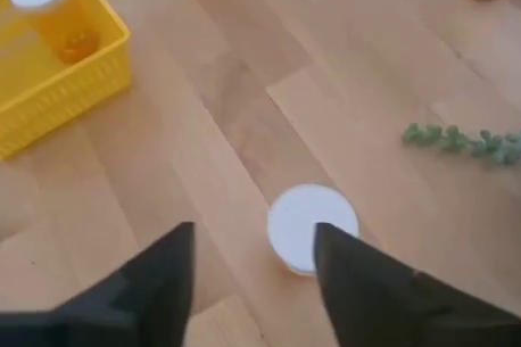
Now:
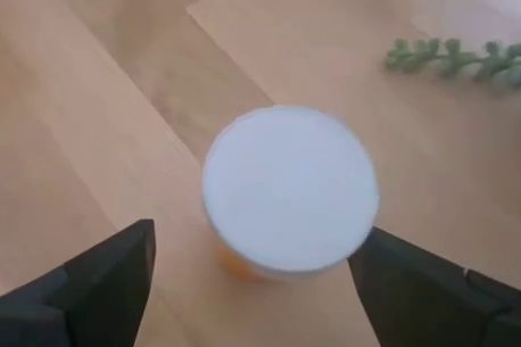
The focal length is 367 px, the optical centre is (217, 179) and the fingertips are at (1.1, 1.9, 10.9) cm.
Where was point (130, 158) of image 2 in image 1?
[221, 190]
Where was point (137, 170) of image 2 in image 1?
[224, 198]
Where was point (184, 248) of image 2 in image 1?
[249, 252]
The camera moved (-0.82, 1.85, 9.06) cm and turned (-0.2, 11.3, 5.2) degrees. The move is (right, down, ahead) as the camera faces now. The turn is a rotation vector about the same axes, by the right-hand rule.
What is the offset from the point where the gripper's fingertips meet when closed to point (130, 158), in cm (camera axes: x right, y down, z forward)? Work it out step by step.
In image 1: (221, 190)
Lens distortion: small
With the camera's turn undone = (221, 190) rotated by (0.2, -11.3, -5.2) degrees = (149, 192)
Parallax in y = 192 - 158 = 34 px
Pixels from centre = 192 - 179 = 13 px
Depth = (focal length * move down - pixels from centre * move ahead) / parallax = (367 * 1.85 - 13 * 9.06) / 34 = (678.95 - 117.78) / 34 = 561.17 / 34 = 16.5 cm
Right of the camera = (x - centre x) * depth / focal length = (130 - 217) * 16.5 / 367 = -3.9 cm
Down from the camera = (y - centre y) * depth / focal length = (158 - 179) * 16.5 / 367 = -0.9 cm
Offset = (right, down, depth) - fingertips = (-3.9, -0.9, 16.5) - (1.1, 1.9, 10.9) = (-5.0, -2.8, 5.6) cm
Would the fingertips close on that exact spot? no
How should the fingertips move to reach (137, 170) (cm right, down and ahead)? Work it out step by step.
In image 1: (224, 198)
Lens distortion: small
With the camera's turn undone = (224, 198) rotated by (0.2, -11.3, -5.2) degrees = (153, 200)
Parallax in y = 200 - 170 = 30 px
Pixels from centre = 200 - 179 = 21 px
Depth = (focal length * move down - pixels from centre * move ahead) / parallax = (367 * 1.85 - 21 * 9.06) / 30 = (678.95 - 190.26) / 30 = 488.69 / 30 = 16.3 cm
Right of the camera = (x - centre x) * depth / focal length = (137 - 217) * 16.3 / 367 = -3.6 cm
Down from the camera = (y - centre y) * depth / focal length = (170 - 179) * 16.3 / 367 = -0.4 cm
Offset = (right, down, depth) - fingertips = (-3.6, -0.4, 16.3) - (1.1, 1.9, 10.9) = (-4.7, -2.3, 5.4) cm
Would the fingertips close on that exact spot? no
